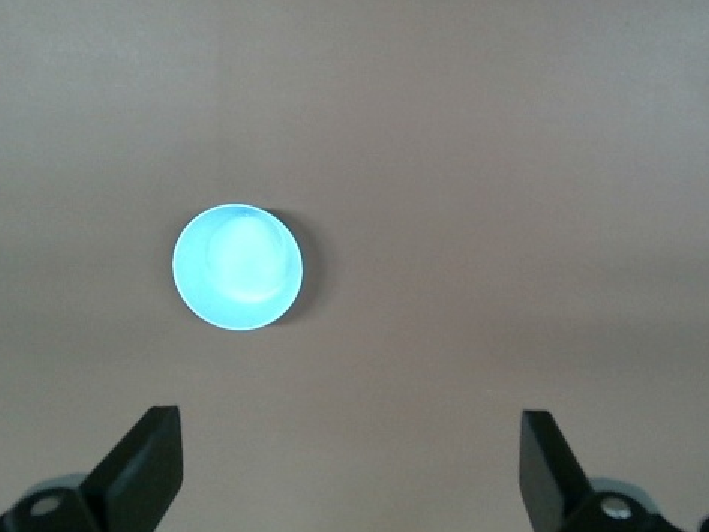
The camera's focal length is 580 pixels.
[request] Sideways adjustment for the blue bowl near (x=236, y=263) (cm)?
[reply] 14.3 centimetres to the left
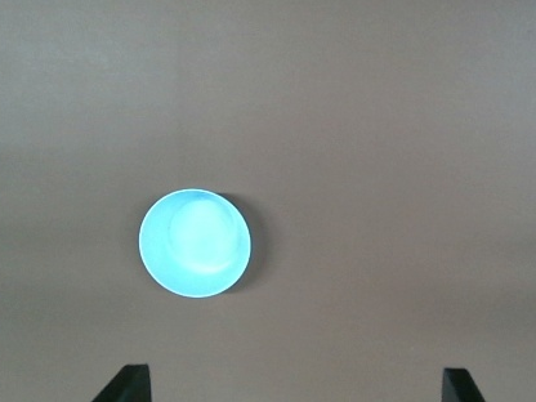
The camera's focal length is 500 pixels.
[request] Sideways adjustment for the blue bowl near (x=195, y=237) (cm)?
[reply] 14.6 centimetres to the left
